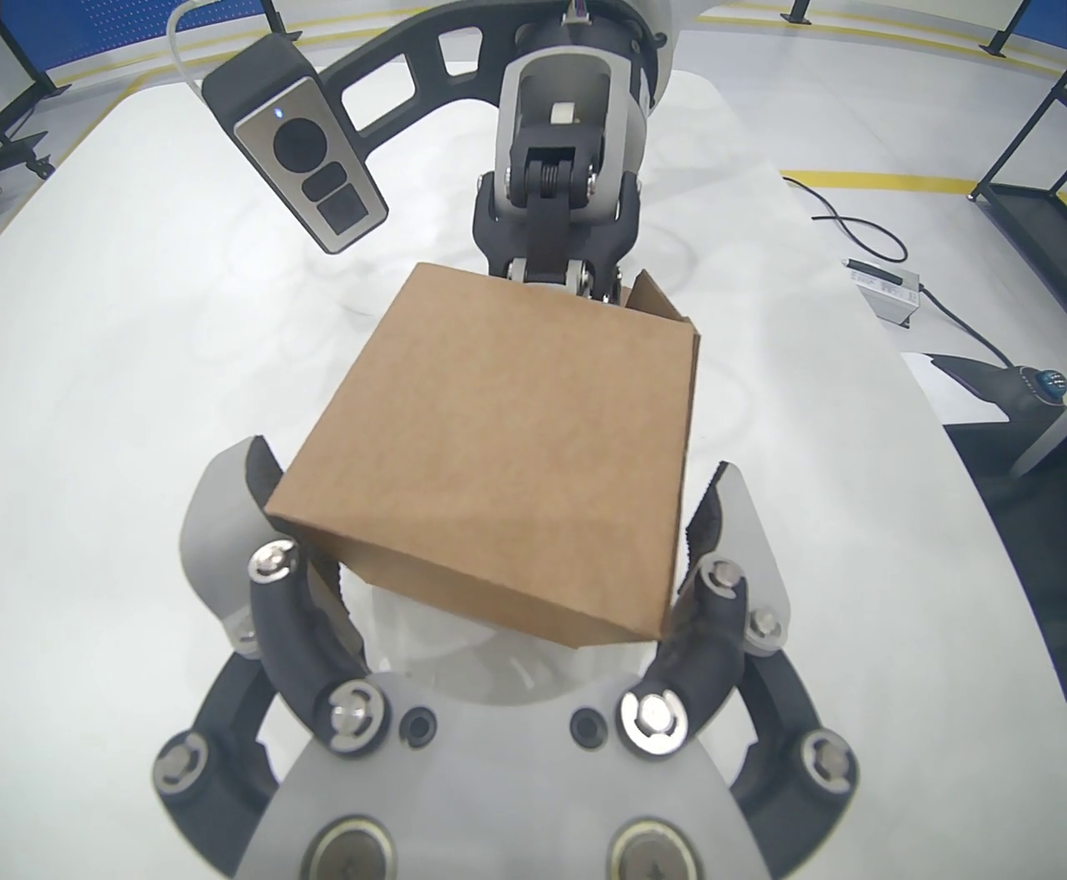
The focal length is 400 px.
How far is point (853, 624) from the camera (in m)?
0.144
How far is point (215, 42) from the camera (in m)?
2.041
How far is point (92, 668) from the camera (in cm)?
13.1
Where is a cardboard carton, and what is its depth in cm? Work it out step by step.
Pixel: (494, 462)
Opposite edges: (313, 429), (683, 467)
Size in the image = √((683 − 313)² + (467 − 429)²) = 372 px
Physical size ≈ 8.2 cm
Distance = focal length × physical size ÷ size in the image = 400 × 8.2 ÷ 372 = 8.8 cm
